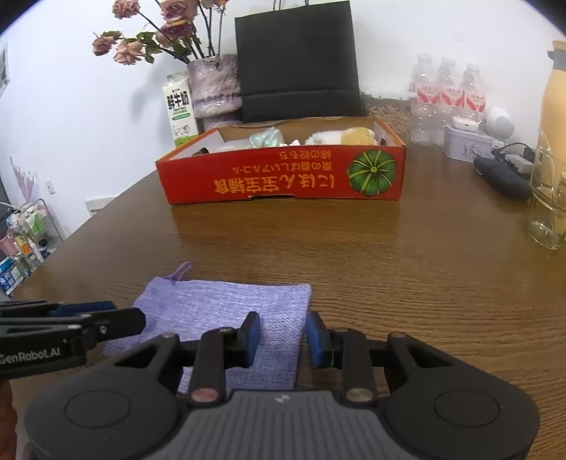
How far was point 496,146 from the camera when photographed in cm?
41.7

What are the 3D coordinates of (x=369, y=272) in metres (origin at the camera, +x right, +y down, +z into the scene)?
(0.071, 0.014, 0.209)

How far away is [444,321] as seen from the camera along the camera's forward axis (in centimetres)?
15.9

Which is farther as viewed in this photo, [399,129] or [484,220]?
[399,129]

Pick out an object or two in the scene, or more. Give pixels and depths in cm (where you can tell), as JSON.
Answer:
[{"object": "cloth", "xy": [219, 304], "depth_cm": 19.0}, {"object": "red cardboard box", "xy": [283, 184], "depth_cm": 31.3}, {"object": "dark case", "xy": [498, 177], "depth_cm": 29.9}, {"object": "tin", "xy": [463, 145], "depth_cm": 40.5}, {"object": "black paper bag", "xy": [297, 60], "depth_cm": 41.8}, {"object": "glass", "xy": [546, 205]}]

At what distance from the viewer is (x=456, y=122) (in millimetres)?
401

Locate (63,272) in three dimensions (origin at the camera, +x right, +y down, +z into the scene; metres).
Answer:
(-0.301, 0.023, 0.266)

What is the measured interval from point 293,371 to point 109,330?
11.8 centimetres

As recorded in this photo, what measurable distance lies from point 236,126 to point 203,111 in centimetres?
11.5

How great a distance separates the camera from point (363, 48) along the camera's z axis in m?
0.442

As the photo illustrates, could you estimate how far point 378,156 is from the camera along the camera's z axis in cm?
26.9

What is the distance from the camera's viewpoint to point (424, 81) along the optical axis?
1.383 feet

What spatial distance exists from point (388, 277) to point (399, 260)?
2.5cm

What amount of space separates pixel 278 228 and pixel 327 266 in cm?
7.9

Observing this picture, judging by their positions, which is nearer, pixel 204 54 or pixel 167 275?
pixel 167 275

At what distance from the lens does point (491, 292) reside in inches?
6.61

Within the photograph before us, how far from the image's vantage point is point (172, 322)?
0.180 metres

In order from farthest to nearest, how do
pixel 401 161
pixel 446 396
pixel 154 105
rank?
pixel 154 105 → pixel 401 161 → pixel 446 396
